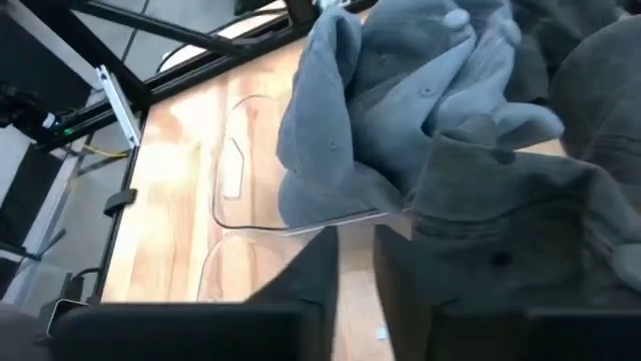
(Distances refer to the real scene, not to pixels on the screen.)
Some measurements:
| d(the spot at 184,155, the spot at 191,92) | 7in |
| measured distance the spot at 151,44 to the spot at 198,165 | 131in |
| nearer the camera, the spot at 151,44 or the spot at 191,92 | the spot at 191,92 |
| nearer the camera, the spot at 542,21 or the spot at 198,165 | the spot at 542,21 |
